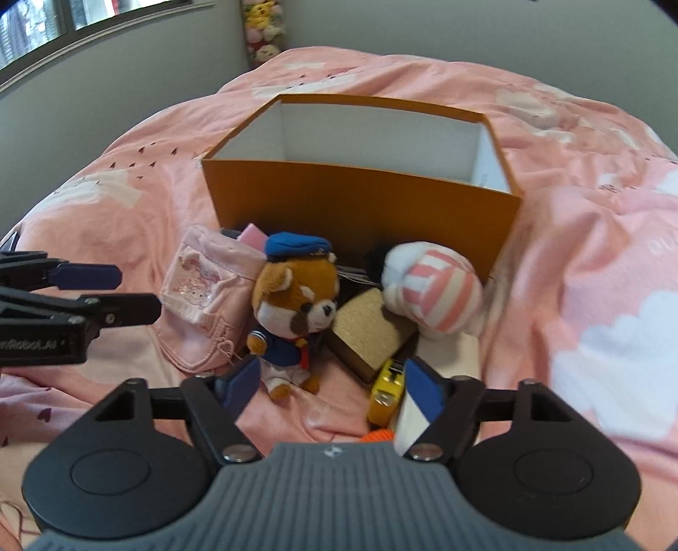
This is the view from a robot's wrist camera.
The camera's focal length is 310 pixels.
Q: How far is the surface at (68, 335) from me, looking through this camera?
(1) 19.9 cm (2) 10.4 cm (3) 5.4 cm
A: 2
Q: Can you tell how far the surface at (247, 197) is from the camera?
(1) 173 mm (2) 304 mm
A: 2
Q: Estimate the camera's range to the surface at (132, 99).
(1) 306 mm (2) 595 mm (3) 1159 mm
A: 3
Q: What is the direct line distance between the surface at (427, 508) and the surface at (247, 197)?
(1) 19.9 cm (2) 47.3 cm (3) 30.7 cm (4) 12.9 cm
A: 3
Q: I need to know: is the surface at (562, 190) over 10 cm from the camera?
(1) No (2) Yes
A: 2
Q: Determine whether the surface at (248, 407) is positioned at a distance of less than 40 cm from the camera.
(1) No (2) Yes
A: 2
